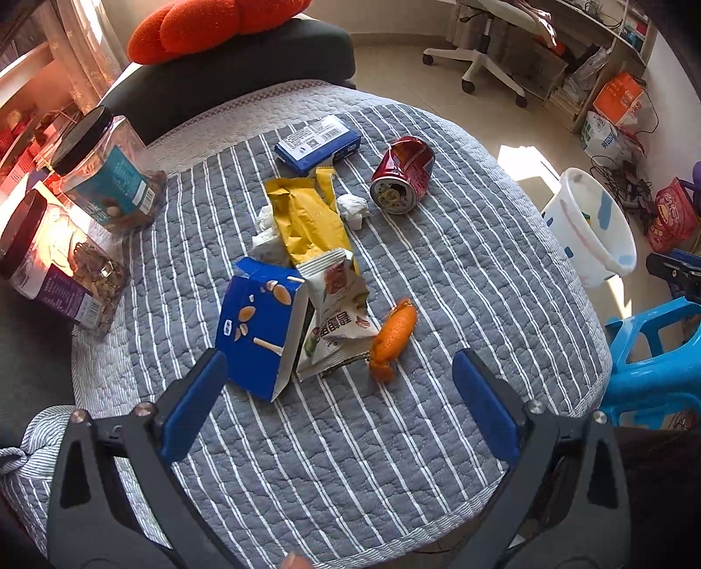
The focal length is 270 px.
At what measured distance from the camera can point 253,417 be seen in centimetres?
19.8

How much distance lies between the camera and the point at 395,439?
191mm

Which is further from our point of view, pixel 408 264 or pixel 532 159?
pixel 532 159

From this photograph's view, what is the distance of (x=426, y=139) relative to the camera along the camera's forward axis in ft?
1.081

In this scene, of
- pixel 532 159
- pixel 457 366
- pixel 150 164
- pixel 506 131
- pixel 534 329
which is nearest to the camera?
pixel 457 366

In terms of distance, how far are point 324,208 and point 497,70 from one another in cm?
138.9

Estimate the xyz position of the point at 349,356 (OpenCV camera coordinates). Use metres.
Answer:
(0.009, 0.068, 0.218)

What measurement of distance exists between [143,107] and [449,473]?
2.189 ft

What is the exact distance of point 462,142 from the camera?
1.081 ft

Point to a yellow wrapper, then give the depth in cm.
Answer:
(307, 219), 22.7 cm

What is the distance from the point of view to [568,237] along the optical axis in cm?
26.8

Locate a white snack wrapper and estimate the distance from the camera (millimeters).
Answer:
[338,315], 218 millimeters

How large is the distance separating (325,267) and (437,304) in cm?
12.5

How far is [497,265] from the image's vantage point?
10.07 inches

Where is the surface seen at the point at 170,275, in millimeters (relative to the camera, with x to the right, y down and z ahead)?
(-184, 0, 255)

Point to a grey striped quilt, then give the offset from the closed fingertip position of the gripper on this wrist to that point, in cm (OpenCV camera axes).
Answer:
(351, 438), offset (1.1, 9.8, 6.1)

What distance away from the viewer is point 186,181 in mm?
304

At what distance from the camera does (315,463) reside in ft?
0.602

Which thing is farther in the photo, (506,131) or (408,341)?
(506,131)

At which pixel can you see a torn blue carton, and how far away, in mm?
(259, 333), 196 mm

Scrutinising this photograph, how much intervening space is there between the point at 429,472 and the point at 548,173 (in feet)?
3.318

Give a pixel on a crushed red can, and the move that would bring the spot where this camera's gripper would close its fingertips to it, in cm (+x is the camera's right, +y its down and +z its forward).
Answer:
[401, 175], offset (6.0, -13.0, 10.9)

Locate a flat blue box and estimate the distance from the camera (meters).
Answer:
(318, 142), 0.291 meters
